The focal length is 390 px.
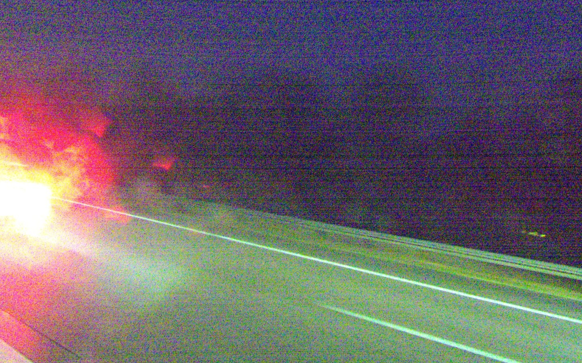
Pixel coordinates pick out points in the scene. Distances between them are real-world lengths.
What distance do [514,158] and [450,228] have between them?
508 cm

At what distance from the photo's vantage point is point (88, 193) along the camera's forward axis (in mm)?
22485

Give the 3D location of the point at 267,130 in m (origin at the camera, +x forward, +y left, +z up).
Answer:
(23.69, 1.39, 2.97)

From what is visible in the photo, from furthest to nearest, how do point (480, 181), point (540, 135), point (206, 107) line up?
point (206, 107) → point (480, 181) → point (540, 135)

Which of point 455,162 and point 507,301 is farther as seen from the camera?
point 455,162

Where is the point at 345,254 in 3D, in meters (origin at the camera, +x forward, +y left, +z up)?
(12.65, -1.80, -2.32)

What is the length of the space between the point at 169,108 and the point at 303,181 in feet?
50.6

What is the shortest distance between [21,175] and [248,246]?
592cm

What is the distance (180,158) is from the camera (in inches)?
1195

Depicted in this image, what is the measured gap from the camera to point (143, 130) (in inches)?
1273

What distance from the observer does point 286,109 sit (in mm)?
26337

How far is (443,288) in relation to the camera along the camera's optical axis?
836 centimetres

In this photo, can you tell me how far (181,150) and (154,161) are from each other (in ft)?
9.11

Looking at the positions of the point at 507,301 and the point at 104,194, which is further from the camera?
the point at 104,194

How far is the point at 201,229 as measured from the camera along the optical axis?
1327 centimetres

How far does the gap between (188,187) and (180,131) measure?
655cm

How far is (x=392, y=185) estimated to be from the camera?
18.4m

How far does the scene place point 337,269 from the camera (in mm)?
9350

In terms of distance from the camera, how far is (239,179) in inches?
991

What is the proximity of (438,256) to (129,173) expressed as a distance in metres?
25.7

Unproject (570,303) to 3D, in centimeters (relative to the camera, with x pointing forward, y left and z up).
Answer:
(929, -703, -295)

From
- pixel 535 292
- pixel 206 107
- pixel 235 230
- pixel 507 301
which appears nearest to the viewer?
pixel 507 301

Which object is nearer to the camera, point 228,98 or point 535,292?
point 535,292
